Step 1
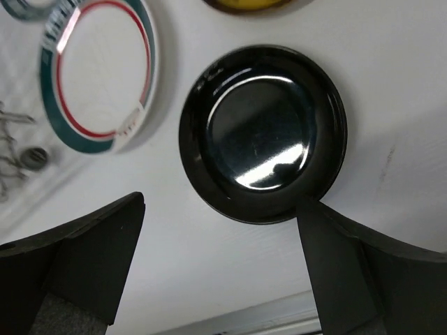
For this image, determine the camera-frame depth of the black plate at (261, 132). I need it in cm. 24.1 centimetres
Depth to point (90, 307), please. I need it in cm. 9.4 centimetres
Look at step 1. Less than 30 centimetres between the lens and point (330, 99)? Yes
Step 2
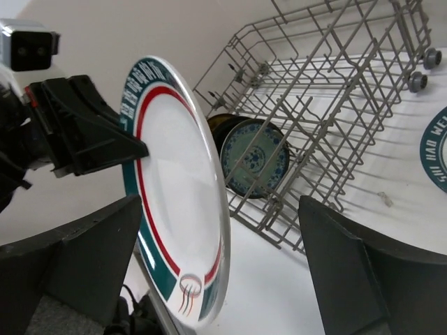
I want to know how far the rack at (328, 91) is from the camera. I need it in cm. 62.0 centimetres
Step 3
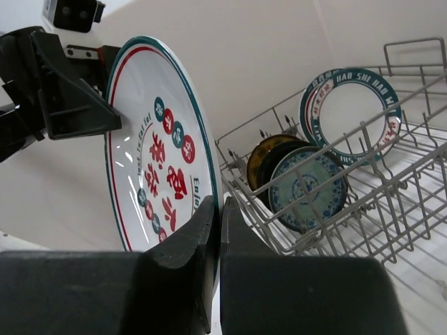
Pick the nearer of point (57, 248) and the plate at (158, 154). The plate at (158, 154)
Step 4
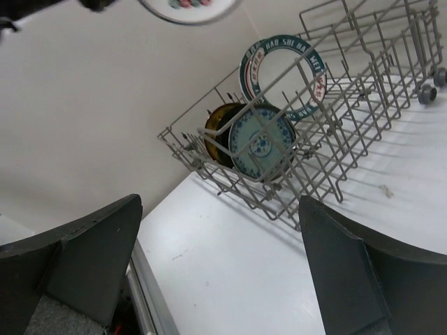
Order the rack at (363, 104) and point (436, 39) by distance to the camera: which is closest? Point (436, 39)
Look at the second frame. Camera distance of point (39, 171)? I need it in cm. 64.3 centimetres
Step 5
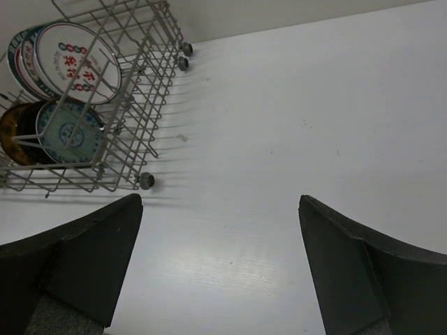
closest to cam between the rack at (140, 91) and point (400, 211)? Point (400, 211)
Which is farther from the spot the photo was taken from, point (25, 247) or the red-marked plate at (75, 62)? The red-marked plate at (75, 62)
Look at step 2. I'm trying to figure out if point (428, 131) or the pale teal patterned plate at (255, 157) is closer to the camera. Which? Point (428, 131)
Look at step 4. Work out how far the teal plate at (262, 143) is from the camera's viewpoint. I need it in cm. 53.5 centimetres
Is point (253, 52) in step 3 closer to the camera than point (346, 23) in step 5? No
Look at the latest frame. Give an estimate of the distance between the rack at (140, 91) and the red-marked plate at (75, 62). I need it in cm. 17.3 centimetres
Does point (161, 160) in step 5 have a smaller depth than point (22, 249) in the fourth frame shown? No
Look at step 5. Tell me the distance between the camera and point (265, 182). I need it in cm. 48.9 centimetres
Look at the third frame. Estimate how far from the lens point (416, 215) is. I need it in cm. 44.5 centimetres
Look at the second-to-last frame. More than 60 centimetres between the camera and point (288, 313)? No
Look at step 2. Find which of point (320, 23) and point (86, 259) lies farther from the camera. Point (320, 23)
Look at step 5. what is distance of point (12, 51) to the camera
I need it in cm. 59.2 centimetres
